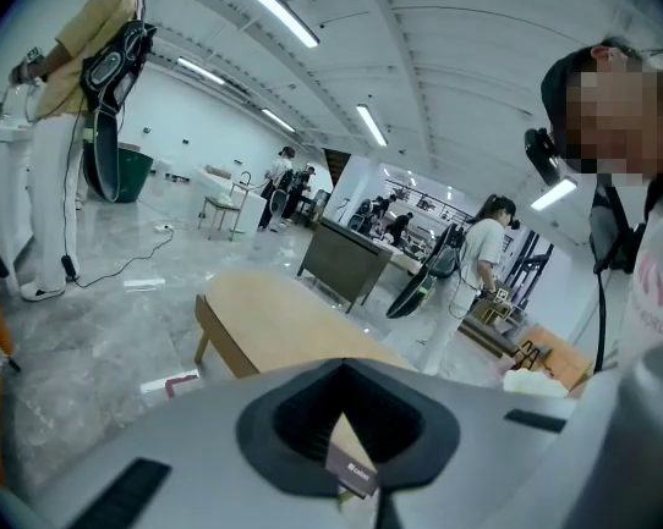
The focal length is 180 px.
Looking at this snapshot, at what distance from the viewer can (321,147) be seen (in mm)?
4416

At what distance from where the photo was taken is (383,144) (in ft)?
10.429

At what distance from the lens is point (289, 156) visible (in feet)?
9.089

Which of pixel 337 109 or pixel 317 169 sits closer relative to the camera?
pixel 337 109

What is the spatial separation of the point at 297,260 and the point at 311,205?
254.5 centimetres

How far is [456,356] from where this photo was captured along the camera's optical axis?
1980mm

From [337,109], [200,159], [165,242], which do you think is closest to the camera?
[165,242]

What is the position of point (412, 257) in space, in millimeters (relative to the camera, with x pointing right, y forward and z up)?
(1415, 3059, 132)

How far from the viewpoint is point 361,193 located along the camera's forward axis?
4.146 metres

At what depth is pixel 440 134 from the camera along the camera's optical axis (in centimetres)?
240.0

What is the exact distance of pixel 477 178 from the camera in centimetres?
294.4

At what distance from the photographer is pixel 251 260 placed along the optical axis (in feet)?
6.260

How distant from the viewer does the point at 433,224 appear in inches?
146.29

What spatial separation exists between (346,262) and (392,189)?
326.3 centimetres

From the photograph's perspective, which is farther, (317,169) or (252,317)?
(317,169)

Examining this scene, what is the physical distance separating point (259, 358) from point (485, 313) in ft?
16.104

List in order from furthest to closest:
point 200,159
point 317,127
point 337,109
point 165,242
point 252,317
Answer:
point 317,127, point 200,159, point 337,109, point 165,242, point 252,317

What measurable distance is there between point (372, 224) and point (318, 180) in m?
2.054

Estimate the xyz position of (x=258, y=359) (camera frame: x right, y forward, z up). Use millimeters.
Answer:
(-196, 447, -255)

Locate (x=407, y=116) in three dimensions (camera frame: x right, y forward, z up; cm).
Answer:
(120.4, 238.8, 239.1)

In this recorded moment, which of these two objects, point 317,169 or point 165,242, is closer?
point 165,242

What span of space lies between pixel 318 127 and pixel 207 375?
17.461 feet

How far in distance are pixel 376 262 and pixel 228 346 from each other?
4.673ft
